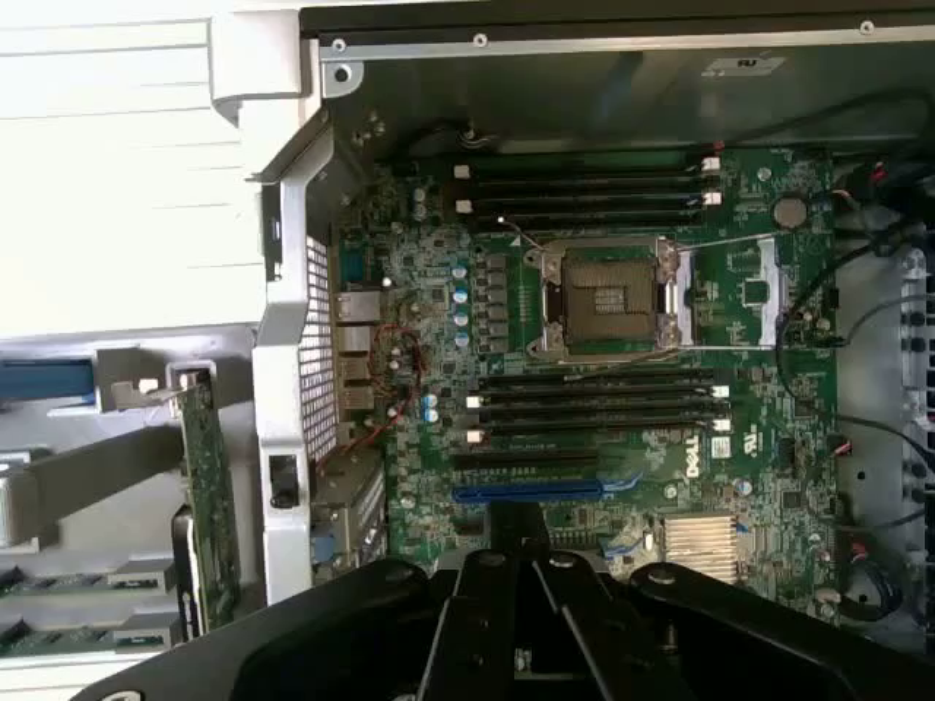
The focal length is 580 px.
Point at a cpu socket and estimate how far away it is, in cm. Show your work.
Location: (611, 305)
Endpoints: (542, 302), (678, 298)
Span in the image = sqrt((678 - 542)^2 + (302 - 298)^2) = 136 px
Actual span: about 8.3 cm
Distance = focal length * actual span / span in the image = 580 * 8.3 / 136 = 35.4 cm
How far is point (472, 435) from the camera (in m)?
0.344
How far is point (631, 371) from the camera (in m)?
0.359
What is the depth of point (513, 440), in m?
0.362
